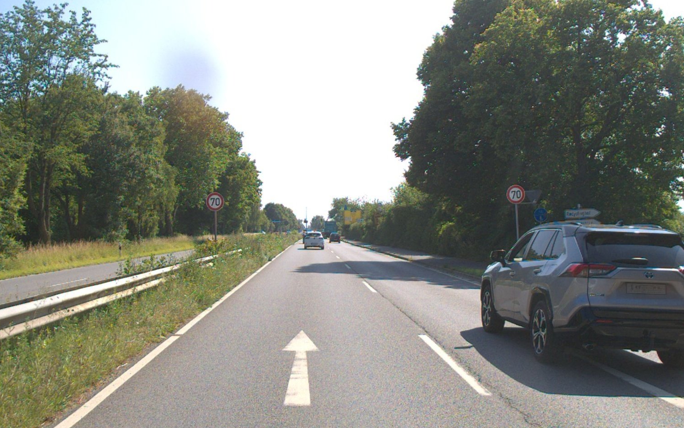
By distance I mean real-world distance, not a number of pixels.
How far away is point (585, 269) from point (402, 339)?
3259 millimetres

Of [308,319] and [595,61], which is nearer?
[308,319]

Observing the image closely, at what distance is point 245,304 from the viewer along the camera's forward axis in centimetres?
1538

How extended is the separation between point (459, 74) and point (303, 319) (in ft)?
86.4

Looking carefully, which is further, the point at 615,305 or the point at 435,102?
the point at 435,102

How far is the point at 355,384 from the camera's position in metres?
7.60

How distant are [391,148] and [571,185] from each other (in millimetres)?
12401

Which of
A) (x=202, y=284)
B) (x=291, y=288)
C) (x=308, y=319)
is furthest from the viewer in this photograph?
(x=291, y=288)

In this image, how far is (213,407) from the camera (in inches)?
257

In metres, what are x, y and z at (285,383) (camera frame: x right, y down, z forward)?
(-0.58, 1.67, 7.56)

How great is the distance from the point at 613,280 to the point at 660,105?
2559 cm

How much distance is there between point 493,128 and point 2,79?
29134 mm

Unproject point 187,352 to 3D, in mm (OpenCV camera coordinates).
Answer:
(-1993, 1695, 9388)

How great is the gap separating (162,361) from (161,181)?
54.4 m

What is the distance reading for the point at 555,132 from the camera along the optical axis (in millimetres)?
34817

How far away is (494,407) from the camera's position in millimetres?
6636

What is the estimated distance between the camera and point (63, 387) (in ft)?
21.3

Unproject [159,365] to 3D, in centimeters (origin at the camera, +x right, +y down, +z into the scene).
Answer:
(-215, 169, 856)

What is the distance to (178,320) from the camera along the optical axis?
11681 millimetres

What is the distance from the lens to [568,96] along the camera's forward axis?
3100 centimetres

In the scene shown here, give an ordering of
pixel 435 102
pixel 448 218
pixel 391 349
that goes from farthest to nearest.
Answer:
pixel 448 218, pixel 435 102, pixel 391 349

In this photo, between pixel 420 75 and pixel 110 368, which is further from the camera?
pixel 420 75

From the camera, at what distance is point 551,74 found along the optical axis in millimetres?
33643
